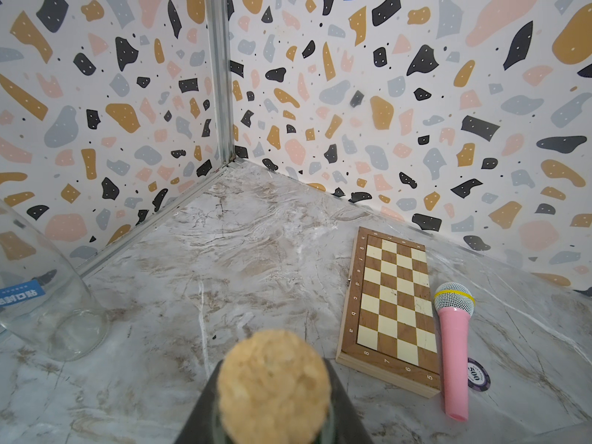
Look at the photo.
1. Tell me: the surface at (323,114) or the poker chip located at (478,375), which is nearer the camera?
The poker chip located at (478,375)
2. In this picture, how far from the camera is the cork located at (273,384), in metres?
0.070 m
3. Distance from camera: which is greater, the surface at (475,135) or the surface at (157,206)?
The surface at (157,206)
